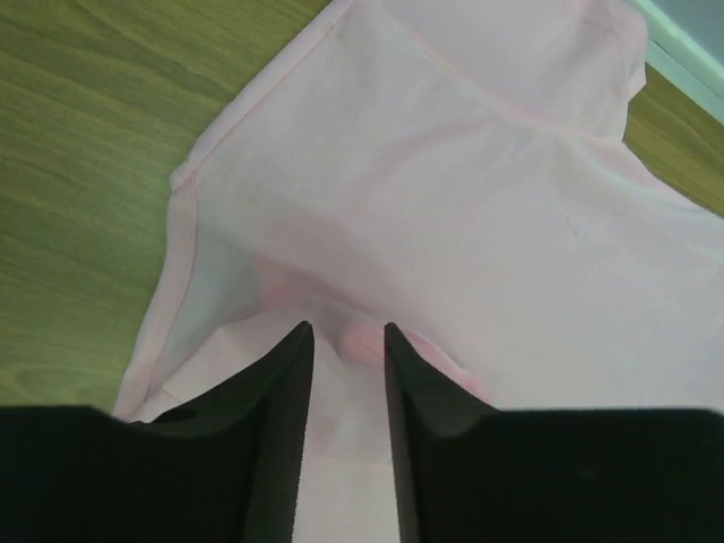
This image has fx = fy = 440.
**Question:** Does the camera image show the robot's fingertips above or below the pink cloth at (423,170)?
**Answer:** Below

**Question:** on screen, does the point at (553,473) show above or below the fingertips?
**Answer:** Below

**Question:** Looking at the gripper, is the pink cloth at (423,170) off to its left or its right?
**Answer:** Right

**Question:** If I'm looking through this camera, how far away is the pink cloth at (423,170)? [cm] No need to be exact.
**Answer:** 25 cm

